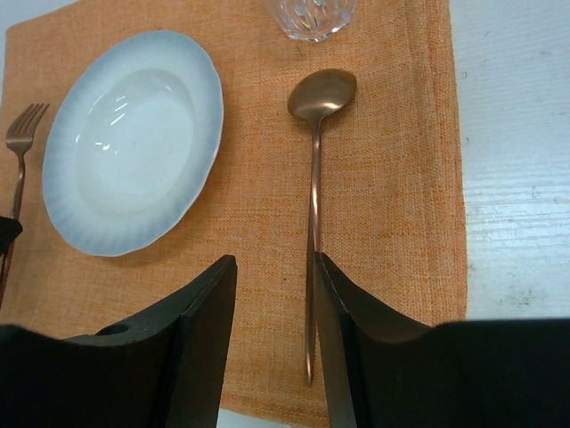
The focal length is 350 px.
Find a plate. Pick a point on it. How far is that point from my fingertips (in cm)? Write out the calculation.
Where the fingertips would meet: pixel (274, 262), depth ≈ 14.9 cm
Plate: pixel (134, 144), depth ≈ 30.2 cm
Ahead = object depth - fingertip depth = 30.2 - 14.9 = 15.3 cm
Right of the fingertips ≈ -12.5 cm
Down from the fingertips ≈ -8.2 cm
Total distance = sqrt(ahead^2 + right^2 + down^2) = sqrt(15.3^2 + (-12.5)^2 + (-8.2)^2) = 21.4 cm
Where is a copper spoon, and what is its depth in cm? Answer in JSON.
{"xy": [313, 170], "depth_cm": 23.3}
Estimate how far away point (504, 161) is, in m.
0.201
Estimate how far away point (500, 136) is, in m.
0.205
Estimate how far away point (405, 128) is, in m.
0.213
